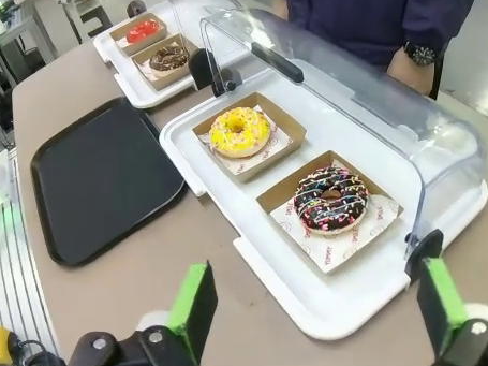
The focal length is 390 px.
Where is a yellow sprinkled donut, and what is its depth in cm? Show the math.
Position in the image: (240, 131)
Edges: (209, 132), (269, 132)
Apparent size = 269 - 209 = 60 px
Actual size ≈ 9.2 cm
Distance from the camera = focal length × actual size / apparent size = 390 × 9.2 / 60 = 59.8 cm
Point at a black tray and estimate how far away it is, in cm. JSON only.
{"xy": [104, 176], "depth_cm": 61.1}
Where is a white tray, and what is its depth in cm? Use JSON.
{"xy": [330, 305], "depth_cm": 39.6}
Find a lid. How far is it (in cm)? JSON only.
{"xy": [435, 142], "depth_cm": 33.5}
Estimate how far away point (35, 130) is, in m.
0.745
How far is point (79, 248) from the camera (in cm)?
51.4
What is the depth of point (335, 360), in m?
0.366
